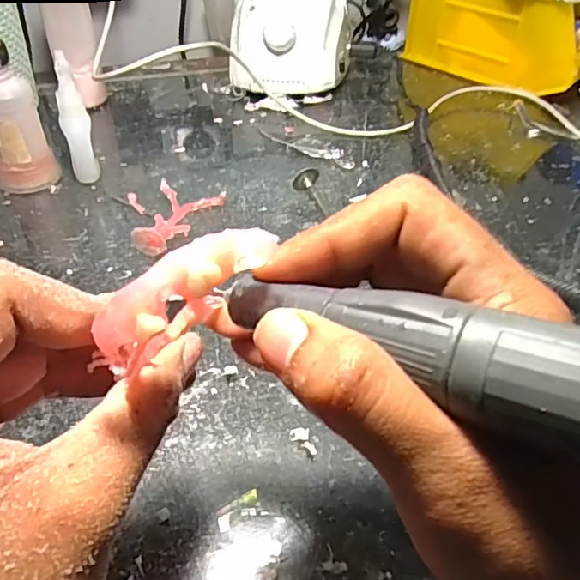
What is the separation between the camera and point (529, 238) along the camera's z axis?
0.37m

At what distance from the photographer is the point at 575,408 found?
109 mm

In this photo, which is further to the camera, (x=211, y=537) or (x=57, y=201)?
(x=57, y=201)

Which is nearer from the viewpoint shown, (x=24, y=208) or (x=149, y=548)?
(x=149, y=548)

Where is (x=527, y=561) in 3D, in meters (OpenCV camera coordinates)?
(0.052, 0.060, 0.126)

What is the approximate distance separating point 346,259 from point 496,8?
45.0 centimetres

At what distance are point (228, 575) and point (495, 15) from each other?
0.50 metres

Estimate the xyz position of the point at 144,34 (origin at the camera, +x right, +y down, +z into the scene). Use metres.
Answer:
(-0.149, -0.261, 0.571)

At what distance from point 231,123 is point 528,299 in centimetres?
38.3

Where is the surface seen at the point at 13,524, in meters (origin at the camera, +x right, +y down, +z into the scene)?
(-0.062, 0.053, 0.128)

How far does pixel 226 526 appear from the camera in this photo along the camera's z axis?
0.23m

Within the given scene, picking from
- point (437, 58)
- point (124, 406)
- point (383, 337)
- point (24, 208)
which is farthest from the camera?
point (437, 58)

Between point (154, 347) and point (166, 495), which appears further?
point (166, 495)

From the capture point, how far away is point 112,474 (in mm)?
143

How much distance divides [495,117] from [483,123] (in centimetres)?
2.2

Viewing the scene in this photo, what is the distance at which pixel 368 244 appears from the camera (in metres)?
0.15

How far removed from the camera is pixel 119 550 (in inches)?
8.66

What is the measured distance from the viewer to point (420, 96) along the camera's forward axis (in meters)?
0.52

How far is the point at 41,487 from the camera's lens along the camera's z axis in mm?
133

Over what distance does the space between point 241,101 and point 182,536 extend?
386 mm

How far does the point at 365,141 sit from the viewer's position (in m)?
0.46

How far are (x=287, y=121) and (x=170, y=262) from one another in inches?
14.41

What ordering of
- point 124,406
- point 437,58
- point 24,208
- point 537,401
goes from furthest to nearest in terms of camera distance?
point 437,58 > point 24,208 > point 124,406 > point 537,401
